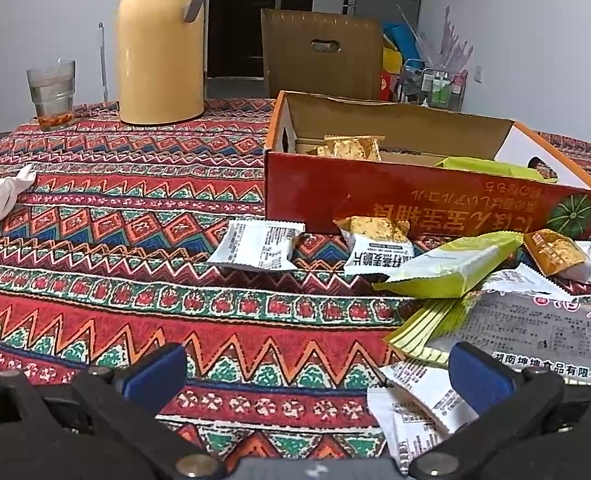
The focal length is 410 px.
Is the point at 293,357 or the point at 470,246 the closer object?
the point at 293,357

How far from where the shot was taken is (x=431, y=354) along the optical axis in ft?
0.631

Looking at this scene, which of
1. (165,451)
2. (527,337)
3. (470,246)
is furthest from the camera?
(470,246)

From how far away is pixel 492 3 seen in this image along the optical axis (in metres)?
1.582

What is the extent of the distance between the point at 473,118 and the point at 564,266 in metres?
0.287

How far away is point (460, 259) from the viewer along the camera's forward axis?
10.06 inches

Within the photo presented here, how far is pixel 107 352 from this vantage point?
22.1 cm

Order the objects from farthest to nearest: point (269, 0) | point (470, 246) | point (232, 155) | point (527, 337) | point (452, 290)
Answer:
point (269, 0), point (232, 155), point (470, 246), point (452, 290), point (527, 337)

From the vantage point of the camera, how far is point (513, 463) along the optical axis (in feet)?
0.175

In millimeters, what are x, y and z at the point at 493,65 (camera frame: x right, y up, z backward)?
(918, 829, -1646)

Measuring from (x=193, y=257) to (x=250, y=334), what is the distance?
0.091m

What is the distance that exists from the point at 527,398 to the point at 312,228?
0.893ft

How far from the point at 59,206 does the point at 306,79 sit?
96.3cm

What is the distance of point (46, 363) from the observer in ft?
0.677

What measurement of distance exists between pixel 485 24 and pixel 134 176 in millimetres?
1950

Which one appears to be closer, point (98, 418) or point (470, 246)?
point (98, 418)

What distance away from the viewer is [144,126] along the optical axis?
0.578m

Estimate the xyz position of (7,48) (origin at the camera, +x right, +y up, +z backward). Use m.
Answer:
(-2.172, 1.424, -2.266)

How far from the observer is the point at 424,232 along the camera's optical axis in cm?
34.2

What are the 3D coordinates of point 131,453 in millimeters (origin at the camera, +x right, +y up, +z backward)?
(-29, -36, -59)

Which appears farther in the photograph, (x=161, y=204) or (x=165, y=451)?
(x=161, y=204)

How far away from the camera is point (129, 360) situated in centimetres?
21.7

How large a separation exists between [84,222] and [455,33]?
7.795 ft
